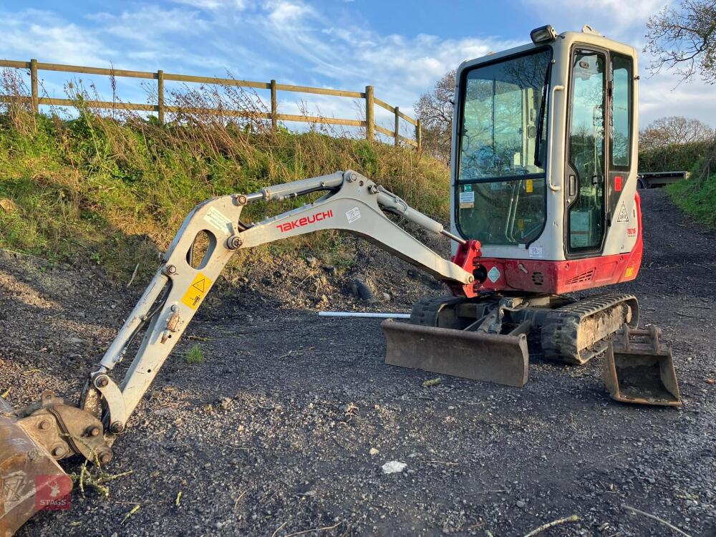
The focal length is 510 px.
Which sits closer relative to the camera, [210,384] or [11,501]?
[11,501]

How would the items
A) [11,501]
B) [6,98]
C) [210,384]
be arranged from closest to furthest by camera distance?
[11,501]
[210,384]
[6,98]

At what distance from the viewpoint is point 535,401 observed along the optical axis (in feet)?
13.0

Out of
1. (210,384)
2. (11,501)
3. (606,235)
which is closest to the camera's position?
(11,501)

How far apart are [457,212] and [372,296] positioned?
9.18 ft

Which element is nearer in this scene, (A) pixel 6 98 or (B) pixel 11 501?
(B) pixel 11 501

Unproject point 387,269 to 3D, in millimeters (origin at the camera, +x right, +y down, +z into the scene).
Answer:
(521, 19, 9000)

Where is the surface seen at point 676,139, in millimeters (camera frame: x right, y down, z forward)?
(16463, -6633, 26484)

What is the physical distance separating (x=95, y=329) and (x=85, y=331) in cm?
15

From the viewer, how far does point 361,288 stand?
8.12 m

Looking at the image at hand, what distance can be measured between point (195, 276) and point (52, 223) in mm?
5409

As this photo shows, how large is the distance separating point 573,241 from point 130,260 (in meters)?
6.13

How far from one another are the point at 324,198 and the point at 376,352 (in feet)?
6.37

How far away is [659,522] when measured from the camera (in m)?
2.43

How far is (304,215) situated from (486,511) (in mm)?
2370

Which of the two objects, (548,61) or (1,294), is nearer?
(548,61)

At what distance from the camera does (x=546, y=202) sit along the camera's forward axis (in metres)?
4.76

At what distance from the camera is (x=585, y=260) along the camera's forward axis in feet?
16.4

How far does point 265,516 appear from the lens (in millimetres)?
2531

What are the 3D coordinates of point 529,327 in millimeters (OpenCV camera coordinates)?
(1643, 566, 4918)

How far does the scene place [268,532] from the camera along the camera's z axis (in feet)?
7.93

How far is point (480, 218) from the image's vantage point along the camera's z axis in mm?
5395

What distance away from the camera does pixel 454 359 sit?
14.9 ft
